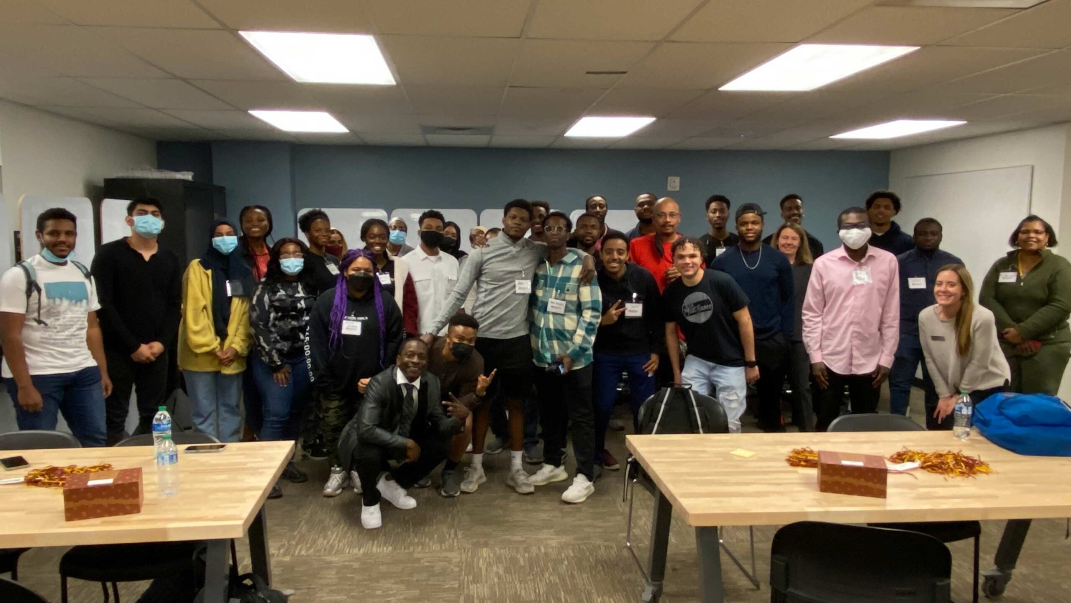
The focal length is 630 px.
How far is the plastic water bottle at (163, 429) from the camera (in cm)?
211.3
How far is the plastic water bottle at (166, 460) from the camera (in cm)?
202.5
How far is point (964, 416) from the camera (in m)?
2.52
